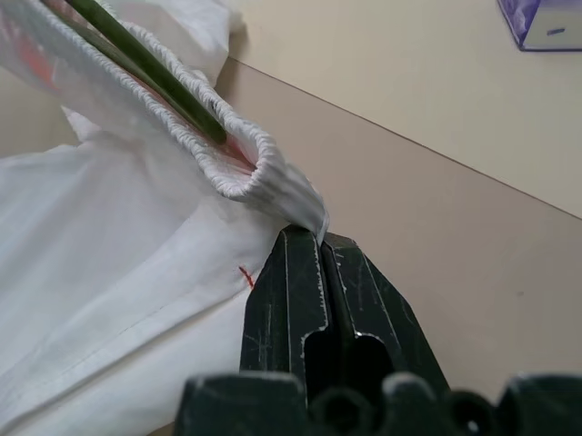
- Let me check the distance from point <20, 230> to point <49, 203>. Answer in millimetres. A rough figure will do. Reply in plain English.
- The distance is about 23 millimetres.
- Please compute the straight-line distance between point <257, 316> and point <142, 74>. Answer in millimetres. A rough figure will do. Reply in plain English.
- ~71 millimetres
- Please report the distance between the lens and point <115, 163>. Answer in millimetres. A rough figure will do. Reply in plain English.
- I'd estimate 229 millimetres.
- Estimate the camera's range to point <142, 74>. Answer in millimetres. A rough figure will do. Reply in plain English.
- Roughly 93 millimetres.
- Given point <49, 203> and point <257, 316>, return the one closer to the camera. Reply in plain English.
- Point <257, 316>.
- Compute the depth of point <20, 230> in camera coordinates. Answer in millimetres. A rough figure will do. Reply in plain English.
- Somewhere near 218 millimetres.
